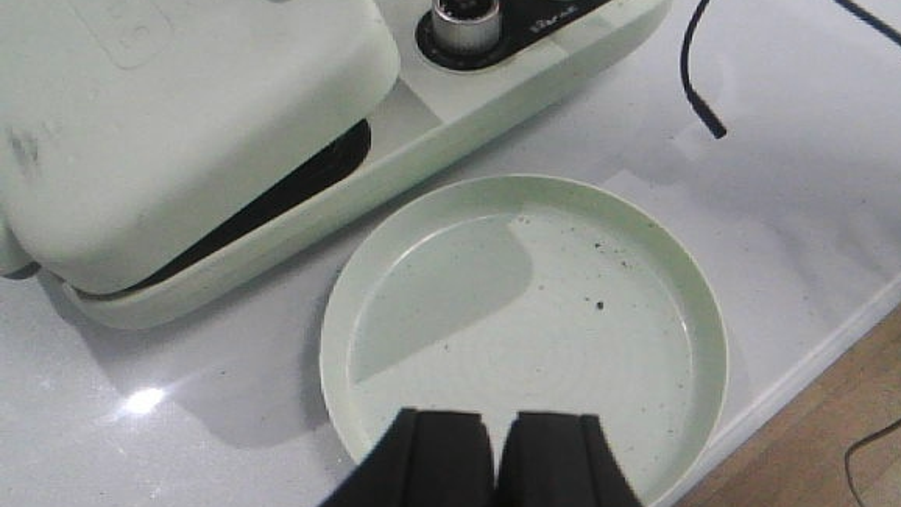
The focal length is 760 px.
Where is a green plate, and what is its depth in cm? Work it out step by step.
Location: (507, 295)
Edge pixels: (330, 298), (726, 363)
Size in pixels = sqrt((726 - 330)**2 + (363 - 298)**2) = 401 px
Real size ~ 18.4 cm
Distance from the camera = focal length * real size / size in pixels = 760 * 18.4 / 401 = 34.9 cm
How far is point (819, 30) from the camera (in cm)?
47.9
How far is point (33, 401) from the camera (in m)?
0.354
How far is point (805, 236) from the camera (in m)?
0.403
